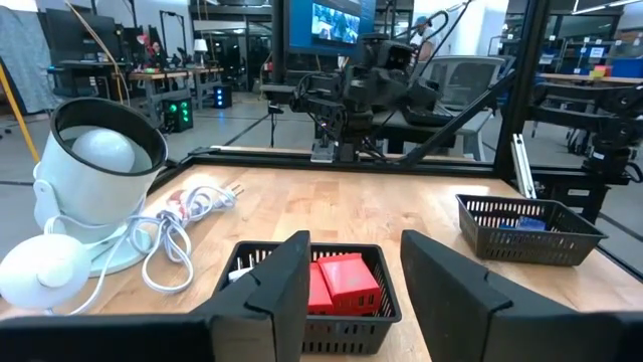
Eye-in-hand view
to point at the black basket at [561, 245] how must the gripper move in left right and up down
In centimetres, please. right 28.6 and down 15.4
How far are you from the red charger at [354, 288]? Measure from the fingertips. In centimetres, please. 19.0
Range to the black basket at [561, 245]? In centimetres, please. 40.4
